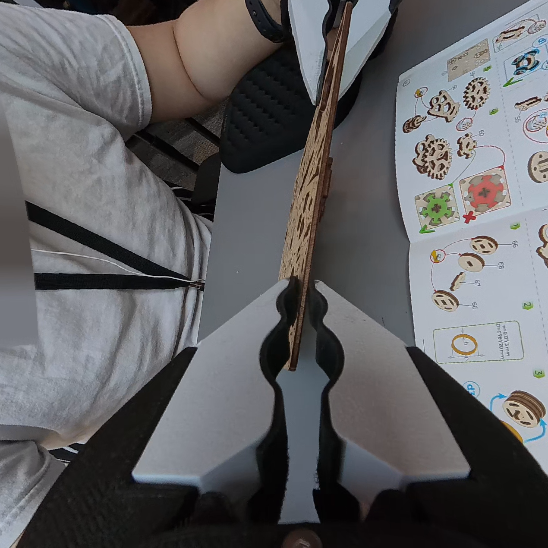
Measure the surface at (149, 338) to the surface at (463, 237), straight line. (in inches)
roughly 12.9 inches
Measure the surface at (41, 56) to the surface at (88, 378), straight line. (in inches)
roughly 13.0 inches
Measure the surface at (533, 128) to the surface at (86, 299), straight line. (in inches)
roughly 15.3 inches
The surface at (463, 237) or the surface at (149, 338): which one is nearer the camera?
the surface at (463, 237)
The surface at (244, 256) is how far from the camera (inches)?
roughly 14.6 inches
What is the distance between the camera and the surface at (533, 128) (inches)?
roughly 7.7 inches
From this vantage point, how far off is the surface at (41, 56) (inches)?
roughly 16.0 inches
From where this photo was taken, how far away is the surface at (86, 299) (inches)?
roughly 14.3 inches
